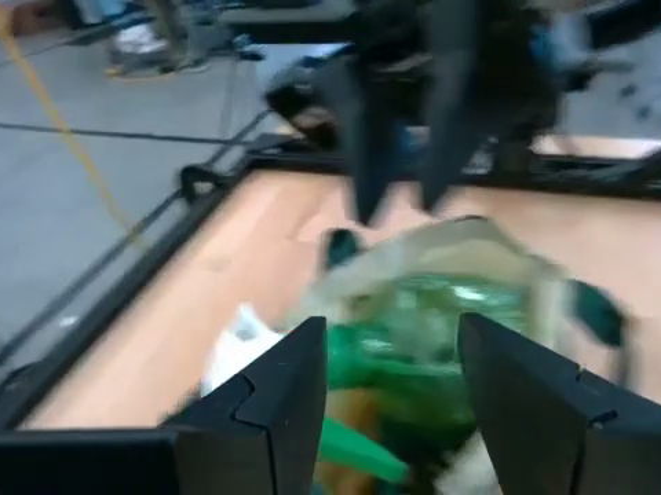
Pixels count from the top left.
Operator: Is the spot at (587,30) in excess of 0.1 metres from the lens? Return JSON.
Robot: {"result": true}
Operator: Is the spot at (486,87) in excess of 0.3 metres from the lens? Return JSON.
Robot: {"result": false}
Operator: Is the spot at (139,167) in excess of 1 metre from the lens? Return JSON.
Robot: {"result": true}
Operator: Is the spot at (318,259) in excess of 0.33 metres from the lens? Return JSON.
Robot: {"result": true}
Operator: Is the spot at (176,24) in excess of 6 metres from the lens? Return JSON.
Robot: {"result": false}
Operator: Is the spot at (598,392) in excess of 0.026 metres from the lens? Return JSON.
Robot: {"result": true}
